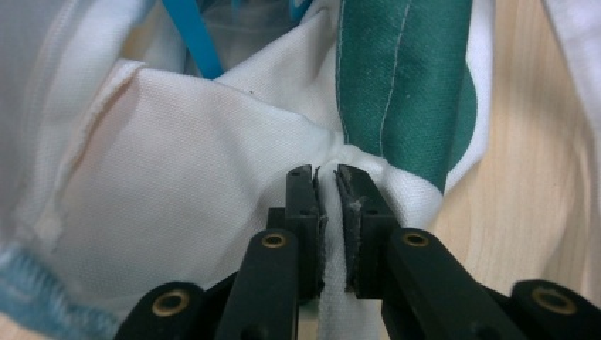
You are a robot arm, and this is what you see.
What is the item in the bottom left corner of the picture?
It is a light blue, textured item that appears to be made of fabric.
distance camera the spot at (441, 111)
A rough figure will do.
Approximately 0.10 m
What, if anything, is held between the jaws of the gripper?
The gripper is holding a fold of white fabric.
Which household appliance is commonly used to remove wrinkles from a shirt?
A clothes iron
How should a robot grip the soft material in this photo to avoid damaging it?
Gently, without tearing it
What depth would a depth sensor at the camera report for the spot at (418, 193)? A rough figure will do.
Approximately 0.10 m
